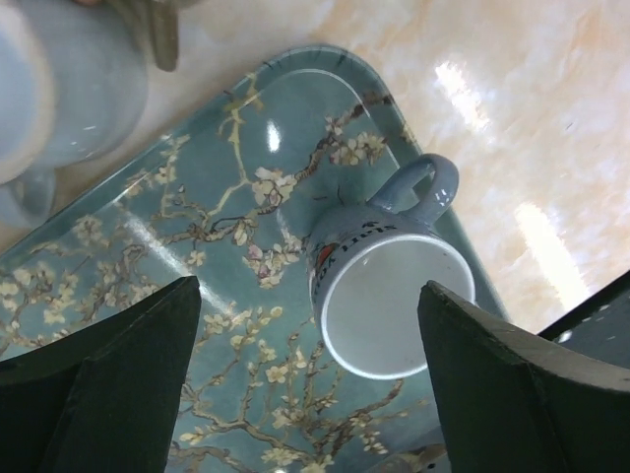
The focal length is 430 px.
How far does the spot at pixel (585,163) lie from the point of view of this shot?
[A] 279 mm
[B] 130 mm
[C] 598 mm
A

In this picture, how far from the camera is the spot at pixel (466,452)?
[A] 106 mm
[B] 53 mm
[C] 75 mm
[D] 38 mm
A

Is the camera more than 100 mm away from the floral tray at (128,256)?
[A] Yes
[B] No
A

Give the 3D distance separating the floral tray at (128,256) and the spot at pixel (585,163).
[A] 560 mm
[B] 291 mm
B

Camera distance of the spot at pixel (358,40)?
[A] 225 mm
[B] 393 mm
A

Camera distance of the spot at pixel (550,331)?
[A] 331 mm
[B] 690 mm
A

